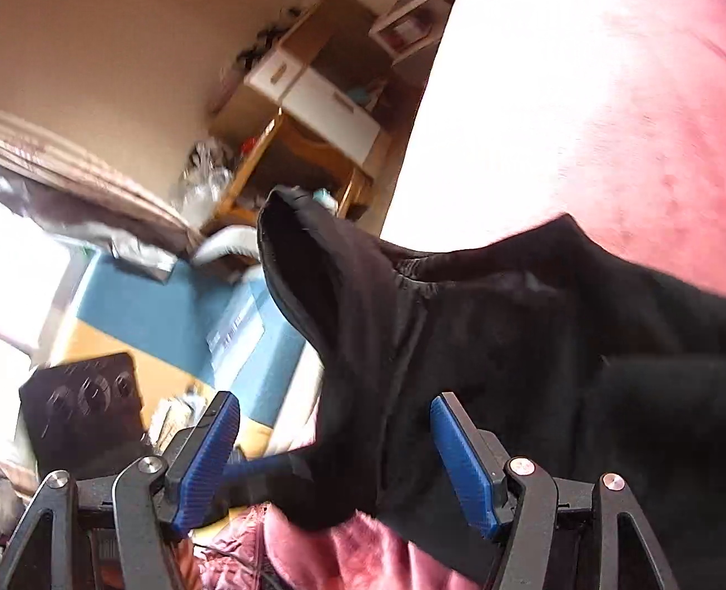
> Depth to pixel (409, 202), please. I need it in inches. Number only.
17.2
> Depth of pixel (499, 485) from the viewer? I need it in inches. Number only.
2.8
> Check whether the distance from the camera to the blue box at (203, 323) exceeds 70 inches.
nope
> how far away is the blue box at (203, 323) from pixel (209, 329)
I need it in inches. Number only.
1.4
> Depth to pixel (575, 120), please. I need it in inches. Number only.
10.7
> How far does the camera sit from pixel (157, 210)? I need it in inches. Number only.
44.1
> Estimate the camera's range to pixel (383, 212). I need it in inches. Number only.
56.2
